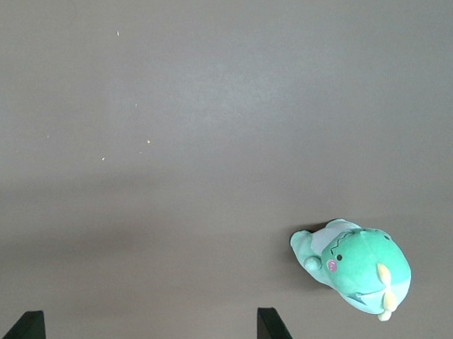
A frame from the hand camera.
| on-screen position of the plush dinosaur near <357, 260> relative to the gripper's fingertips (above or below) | above |
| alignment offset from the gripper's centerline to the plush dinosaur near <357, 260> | right by 242 millimeters, down by 68 millimeters |
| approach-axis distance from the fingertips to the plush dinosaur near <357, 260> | 277 millimeters |
